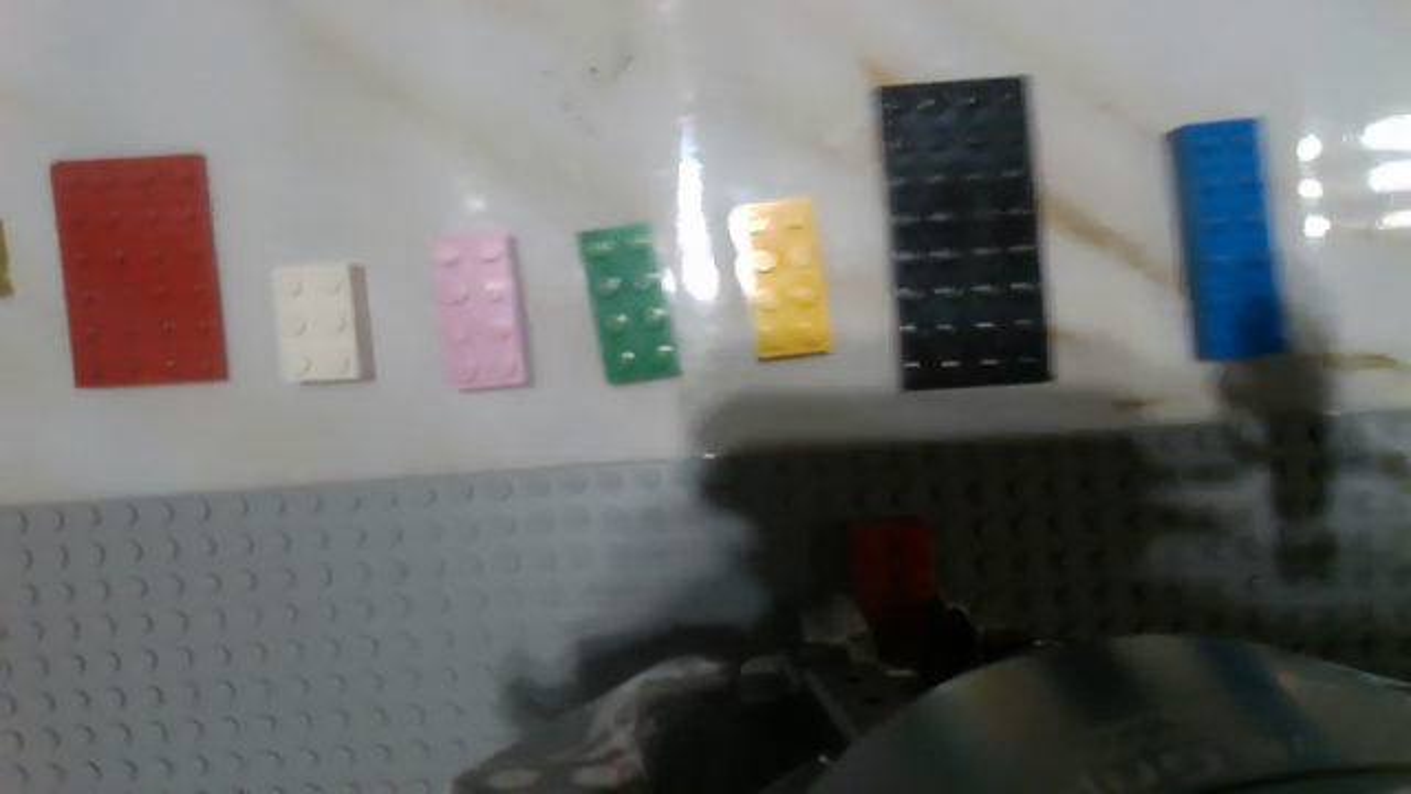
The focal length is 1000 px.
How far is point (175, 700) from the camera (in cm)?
21.6
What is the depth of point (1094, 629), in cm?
21.6
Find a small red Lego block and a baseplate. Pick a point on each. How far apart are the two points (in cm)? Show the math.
Small red Lego block: at (128, 201), depth ≈ 21.0 cm
Baseplate: at (272, 640), depth ≈ 21.7 cm
Difference across the image ≈ 9.7 cm
Depth difference = 21.7 − 21.0 = 0.7 cm
Distance = √(difference across the image² + depth difference²) = √(9.7² + 0.7²) = 9.7 cm
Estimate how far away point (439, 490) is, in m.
0.214
